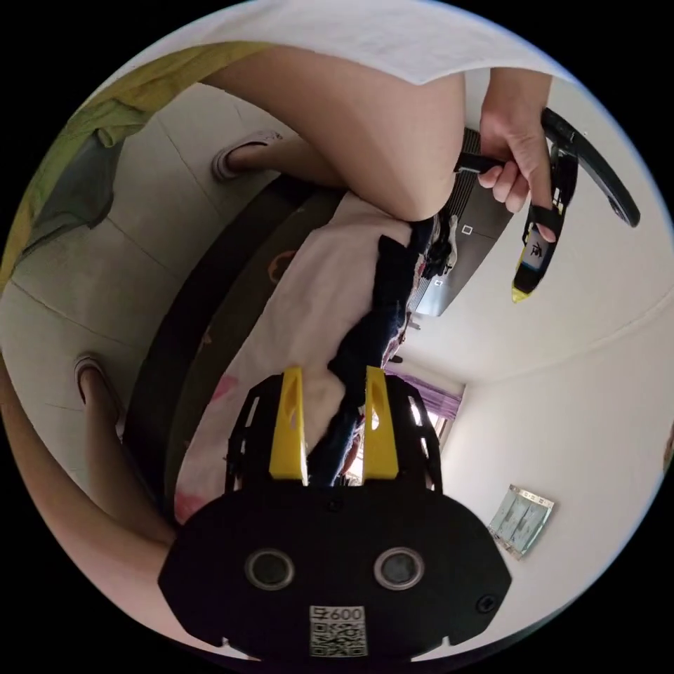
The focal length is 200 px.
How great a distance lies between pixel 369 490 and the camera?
0.047m

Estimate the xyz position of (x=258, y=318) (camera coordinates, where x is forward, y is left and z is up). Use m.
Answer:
(0.242, 0.096, 0.035)

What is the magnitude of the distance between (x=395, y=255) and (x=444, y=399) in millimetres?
5547

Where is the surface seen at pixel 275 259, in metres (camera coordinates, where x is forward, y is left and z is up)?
(0.268, 0.085, 0.127)

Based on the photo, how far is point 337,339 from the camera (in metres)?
0.249

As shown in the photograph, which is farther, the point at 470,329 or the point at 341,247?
the point at 470,329

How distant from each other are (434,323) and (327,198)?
323.1cm

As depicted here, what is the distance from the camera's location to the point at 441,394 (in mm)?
4783

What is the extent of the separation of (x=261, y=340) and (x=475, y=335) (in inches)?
135.64

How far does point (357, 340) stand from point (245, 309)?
155mm

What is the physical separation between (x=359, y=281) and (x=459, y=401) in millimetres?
5676

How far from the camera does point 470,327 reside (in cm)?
262.4

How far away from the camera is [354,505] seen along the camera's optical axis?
0.141 ft

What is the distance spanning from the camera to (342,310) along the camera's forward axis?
10.11 inches

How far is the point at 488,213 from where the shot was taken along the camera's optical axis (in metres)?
1.063

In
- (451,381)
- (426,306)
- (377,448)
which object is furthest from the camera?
(451,381)

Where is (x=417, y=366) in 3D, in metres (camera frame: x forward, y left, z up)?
(5.216, -2.336, -0.560)

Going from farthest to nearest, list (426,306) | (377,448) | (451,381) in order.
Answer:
(451,381) > (426,306) > (377,448)

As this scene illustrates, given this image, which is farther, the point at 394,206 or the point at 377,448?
the point at 394,206

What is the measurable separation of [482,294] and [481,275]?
1.087 ft

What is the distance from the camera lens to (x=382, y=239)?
0.898 ft

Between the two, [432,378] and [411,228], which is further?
[432,378]

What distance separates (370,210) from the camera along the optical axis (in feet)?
0.955
